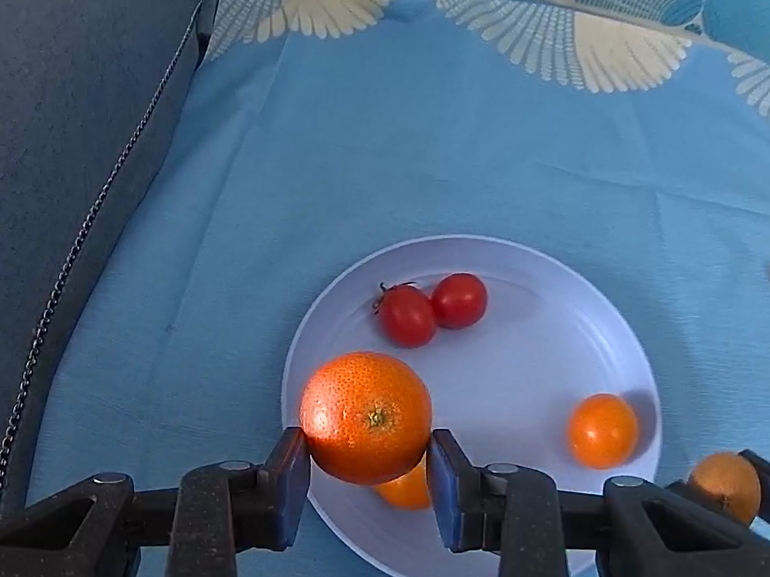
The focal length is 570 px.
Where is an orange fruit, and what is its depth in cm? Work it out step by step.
Position in the image: (368, 413)
Endpoints: (366, 352), (366, 484)
Span in the image = 484 − 352 = 132 px
Real span ≈ 3.4 cm
Depth = focal length × real span ÷ span in the image = 570 × 3.4 ÷ 132 = 14.7 cm
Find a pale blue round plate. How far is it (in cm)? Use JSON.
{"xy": [550, 343], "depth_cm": 31.2}
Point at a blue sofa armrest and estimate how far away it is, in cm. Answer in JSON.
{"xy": [13, 104], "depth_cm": 23.6}
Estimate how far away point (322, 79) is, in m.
0.422
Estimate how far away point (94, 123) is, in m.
0.299
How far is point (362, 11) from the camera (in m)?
0.473
